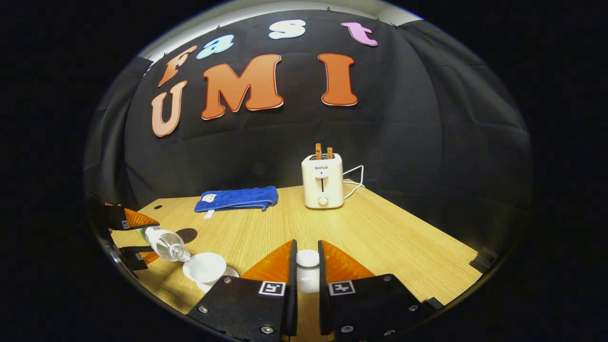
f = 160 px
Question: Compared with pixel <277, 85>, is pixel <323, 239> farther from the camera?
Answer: Nope

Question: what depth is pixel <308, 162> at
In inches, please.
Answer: 17.8 inches

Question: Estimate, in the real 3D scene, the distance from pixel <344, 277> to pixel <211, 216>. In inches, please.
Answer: 20.2 inches

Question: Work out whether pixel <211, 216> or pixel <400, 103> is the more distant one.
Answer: Pixel <400, 103>

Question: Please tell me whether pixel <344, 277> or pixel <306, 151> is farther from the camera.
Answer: Pixel <306, 151>

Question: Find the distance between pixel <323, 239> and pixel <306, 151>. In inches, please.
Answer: 17.8 inches

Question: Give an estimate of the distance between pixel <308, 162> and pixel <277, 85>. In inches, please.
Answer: 16.6 inches

